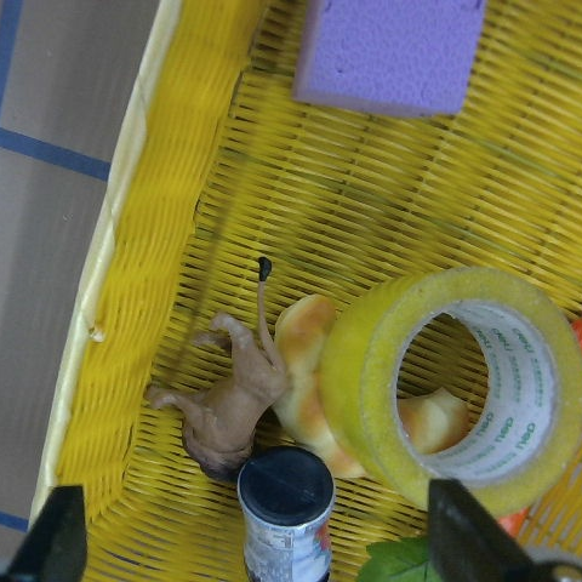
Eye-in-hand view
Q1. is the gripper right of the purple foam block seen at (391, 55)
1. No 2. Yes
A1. 1.

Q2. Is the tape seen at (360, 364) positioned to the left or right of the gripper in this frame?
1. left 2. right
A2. 2.

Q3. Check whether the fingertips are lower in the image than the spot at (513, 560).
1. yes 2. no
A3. 2.

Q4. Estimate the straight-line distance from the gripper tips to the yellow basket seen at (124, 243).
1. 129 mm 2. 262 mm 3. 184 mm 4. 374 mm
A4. 1.

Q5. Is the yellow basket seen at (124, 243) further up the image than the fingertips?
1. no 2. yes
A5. 2.

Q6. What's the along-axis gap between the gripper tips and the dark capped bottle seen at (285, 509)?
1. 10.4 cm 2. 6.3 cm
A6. 1.

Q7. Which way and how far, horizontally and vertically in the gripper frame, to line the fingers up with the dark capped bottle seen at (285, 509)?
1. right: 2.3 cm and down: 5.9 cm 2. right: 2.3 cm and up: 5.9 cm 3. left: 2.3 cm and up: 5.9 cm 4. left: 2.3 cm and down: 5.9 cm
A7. 1.

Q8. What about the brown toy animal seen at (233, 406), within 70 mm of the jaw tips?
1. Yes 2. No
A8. 2.

